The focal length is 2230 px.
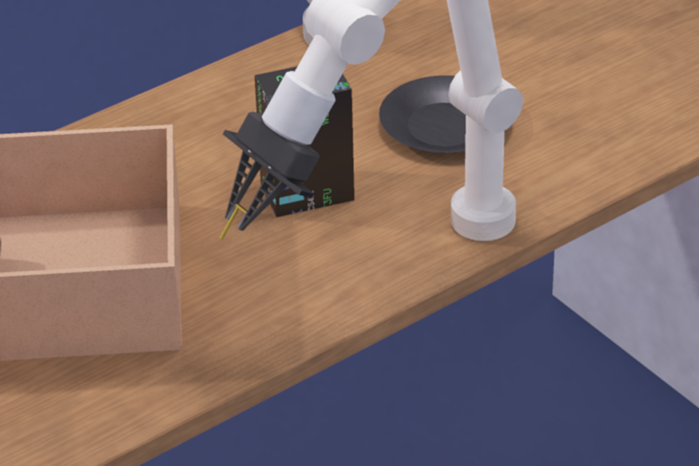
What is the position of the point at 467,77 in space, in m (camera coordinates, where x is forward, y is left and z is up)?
(2.481, -0.132, 0.173)

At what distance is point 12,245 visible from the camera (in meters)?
2.620

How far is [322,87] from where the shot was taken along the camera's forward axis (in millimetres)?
2319

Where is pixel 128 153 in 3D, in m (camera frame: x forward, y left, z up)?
(2.616, 0.259, 0.093)

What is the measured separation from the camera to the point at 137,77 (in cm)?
418.1

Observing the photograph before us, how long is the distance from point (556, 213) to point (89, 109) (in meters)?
1.637

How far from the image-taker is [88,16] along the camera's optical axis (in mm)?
4347

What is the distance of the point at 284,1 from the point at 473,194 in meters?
1.853

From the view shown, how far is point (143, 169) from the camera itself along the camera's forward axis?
2.631 metres

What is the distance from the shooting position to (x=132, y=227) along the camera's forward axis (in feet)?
8.666

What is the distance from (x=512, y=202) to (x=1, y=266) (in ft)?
1.966

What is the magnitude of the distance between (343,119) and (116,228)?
11.82 inches

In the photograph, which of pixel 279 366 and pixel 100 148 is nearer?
pixel 279 366

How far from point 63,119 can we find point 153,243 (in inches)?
59.40

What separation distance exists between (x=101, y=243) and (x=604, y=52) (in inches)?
28.85

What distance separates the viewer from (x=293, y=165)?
7.609ft

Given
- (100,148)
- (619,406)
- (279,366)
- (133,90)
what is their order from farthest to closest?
(133,90) → (619,406) → (100,148) → (279,366)

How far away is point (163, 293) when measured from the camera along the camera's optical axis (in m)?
2.422

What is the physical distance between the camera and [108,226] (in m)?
2.643

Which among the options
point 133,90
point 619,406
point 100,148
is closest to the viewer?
point 100,148

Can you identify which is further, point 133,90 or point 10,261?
point 133,90

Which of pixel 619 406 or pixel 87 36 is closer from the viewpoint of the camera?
pixel 619 406

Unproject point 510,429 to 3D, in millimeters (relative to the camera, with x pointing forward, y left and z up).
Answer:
(3422, -247, -302)
